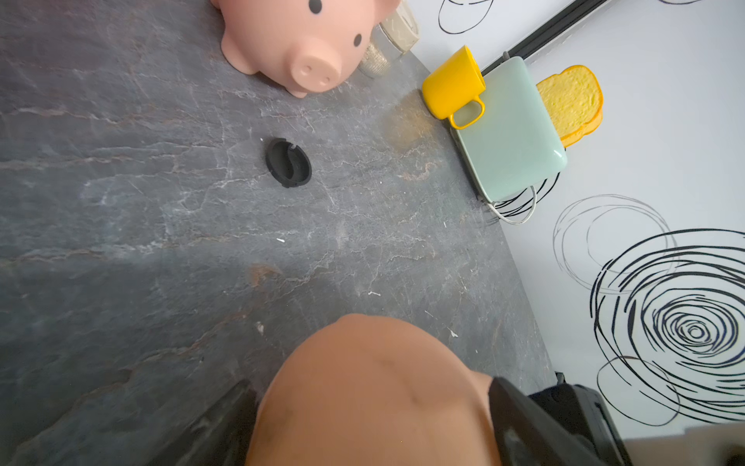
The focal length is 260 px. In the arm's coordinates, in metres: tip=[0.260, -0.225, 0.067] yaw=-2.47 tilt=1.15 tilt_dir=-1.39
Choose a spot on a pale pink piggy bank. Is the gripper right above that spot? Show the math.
Pale pink piggy bank: at (298, 36)
Going straight down, the gripper lands at: (370, 383)
Gap right in the image ≈ -0.042 m
Gap up in the image ≈ 0.174 m
Image right, in the arm's axes = (cos(yaw), sin(yaw)) = (cos(-2.47), sin(-2.47)) = (-0.783, -0.622)
Image up, in the arm's axes = (-sin(yaw), cos(yaw)) = (0.622, -0.783)
Move = gap right × image right + gap up × image up = -0.042 × (-0.783, -0.622) + 0.174 × (0.622, -0.783) = (0.141, -0.110) m
Target = tip + move = (0.260, -0.225) + (0.141, -0.110) = (0.401, -0.335) m
Distance to move = √(0.141² + (-0.110)²) = 0.179 m
Lined up (within 0.02 m)? 0.179 ≥ 0.02, so no
